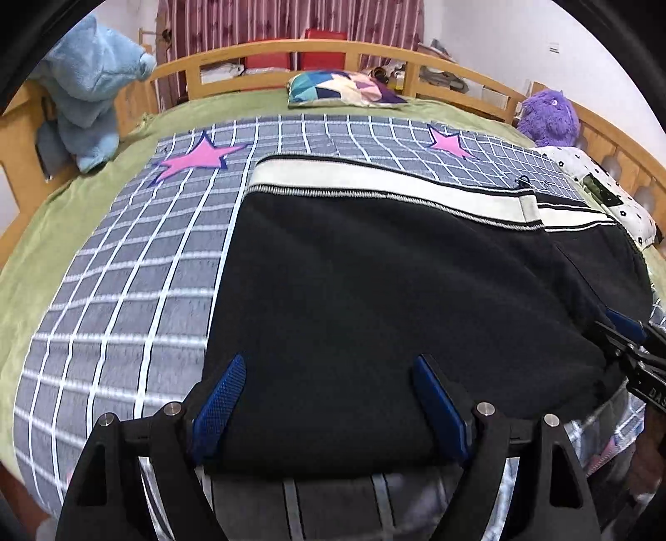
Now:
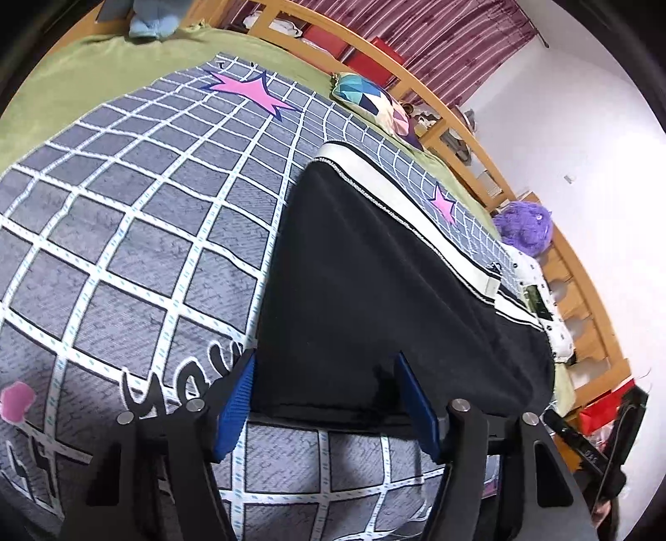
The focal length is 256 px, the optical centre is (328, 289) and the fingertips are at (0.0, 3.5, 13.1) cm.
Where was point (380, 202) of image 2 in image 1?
[333, 190]
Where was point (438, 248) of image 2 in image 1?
[432, 200]
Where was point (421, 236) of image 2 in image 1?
[403, 197]
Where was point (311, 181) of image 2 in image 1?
[241, 221]
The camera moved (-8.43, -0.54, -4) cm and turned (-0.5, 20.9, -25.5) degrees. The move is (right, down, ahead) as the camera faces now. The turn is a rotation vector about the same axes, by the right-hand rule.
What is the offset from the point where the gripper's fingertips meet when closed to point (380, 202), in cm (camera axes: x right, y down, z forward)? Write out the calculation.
Match in image 1: (333, 190)
Lens distortion: small
Corrected for the turn = (333, 190) rotated by (0.5, -20.9, 25.5) degrees = (285, 176)
Parallax in x = 285 - 380 = -95 px
Pixels from centre = 285 - 328 = -43 px
Depth = (focal length · move right - pixels from centre · move ahead) / parallax = (256 · (-8.43) - (-43) · (-4)) / (-95) = (-2158.08 - 172) / (-95) = -2330.08 / (-95) = 24.5 cm
Right of the camera ≈ 5.2 cm
Down from the camera ≈ -8.8 cm
From the fingertips = (right, down, depth) - fingertips = (5.2, -8.8, 24.5) - (0.0, 3.5, 13.1) = (5.2, -12.3, 11.4) cm
If I closed now, would that point be between the fingertips? no
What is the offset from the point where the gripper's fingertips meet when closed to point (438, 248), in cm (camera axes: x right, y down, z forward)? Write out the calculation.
Match in image 1: (432, 200)
Lens distortion: significant, but it mostly cancels in the depth
Corrected for the turn = (432, 200) rotated by (0.5, -20.9, 25.5) degrees = (362, 235)
Parallax in x = 362 - 438 = -76 px
Pixels from centre = 362 - 328 = 34 px
Depth = (focal length · move right - pixels from centre · move ahead) / parallax = (256 · (-8.43) - 34 · (-4)) / (-76) = (-2158.08 - (-136)) / (-76) = -2022.08 / (-76) = 26.6 cm
Right of the camera ≈ 12.2 cm
Down from the camera ≈ -4.5 cm
From the fingertips = (right, down, depth) - fingertips = (12.2, -4.5, 26.6) - (0.0, 3.5, 13.1) = (12.2, -8.0, 13.5) cm
If I closed now, would that point be between the fingertips? no
